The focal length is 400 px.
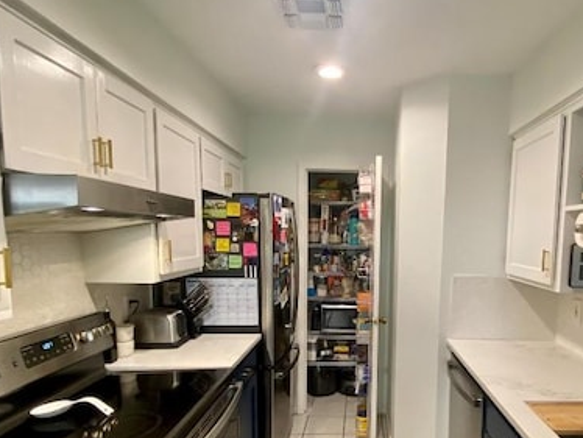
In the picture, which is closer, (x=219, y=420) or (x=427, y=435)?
(x=219, y=420)

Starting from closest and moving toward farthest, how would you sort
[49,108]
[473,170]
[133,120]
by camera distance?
[49,108] < [133,120] < [473,170]

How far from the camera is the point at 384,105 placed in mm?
3006

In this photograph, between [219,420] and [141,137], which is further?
[141,137]

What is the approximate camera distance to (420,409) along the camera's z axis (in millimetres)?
2263

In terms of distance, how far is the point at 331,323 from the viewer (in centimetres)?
350

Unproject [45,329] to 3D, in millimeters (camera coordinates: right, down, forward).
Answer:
(-882, 428, 1644)

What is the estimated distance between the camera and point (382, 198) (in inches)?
111

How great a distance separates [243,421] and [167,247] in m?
1.00

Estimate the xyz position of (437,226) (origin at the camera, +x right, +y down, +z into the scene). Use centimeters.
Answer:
(87, 5, 227)

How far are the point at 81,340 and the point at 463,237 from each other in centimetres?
196

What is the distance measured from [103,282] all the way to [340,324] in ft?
6.77

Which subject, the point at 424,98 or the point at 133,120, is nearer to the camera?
the point at 133,120

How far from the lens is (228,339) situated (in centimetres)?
236

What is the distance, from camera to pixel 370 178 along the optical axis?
268cm

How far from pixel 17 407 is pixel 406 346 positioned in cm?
184

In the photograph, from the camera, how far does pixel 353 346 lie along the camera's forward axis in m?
3.54

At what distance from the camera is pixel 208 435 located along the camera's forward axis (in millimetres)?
1449

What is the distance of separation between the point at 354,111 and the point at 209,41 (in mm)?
1327

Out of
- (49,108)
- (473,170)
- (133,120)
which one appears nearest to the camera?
(49,108)

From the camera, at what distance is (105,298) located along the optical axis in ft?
6.90

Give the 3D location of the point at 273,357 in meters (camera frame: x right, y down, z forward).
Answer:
(-0.10, 0.88, 2.48)

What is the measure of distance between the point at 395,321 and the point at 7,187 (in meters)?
1.98
